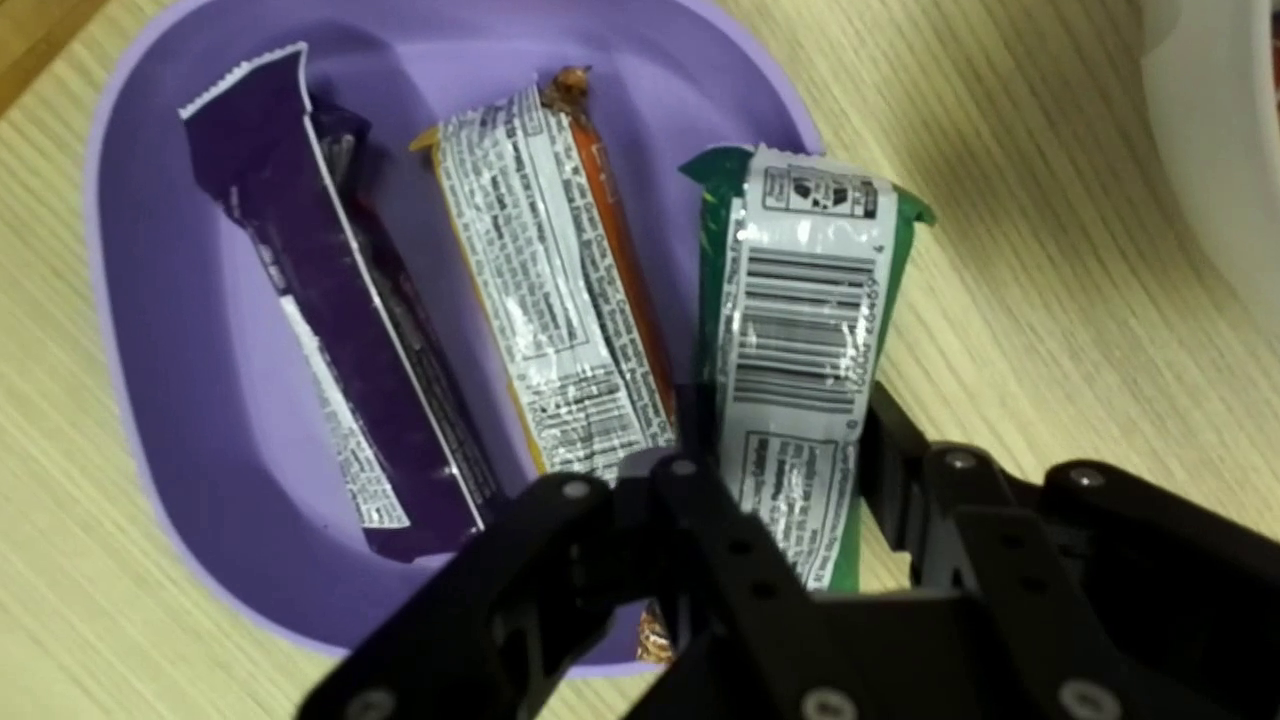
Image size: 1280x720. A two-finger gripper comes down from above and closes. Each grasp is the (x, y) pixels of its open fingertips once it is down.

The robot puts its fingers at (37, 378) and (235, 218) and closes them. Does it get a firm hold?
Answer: No

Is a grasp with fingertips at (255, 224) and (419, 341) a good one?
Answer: No

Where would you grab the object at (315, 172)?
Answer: [[258, 319], [421, 245]]

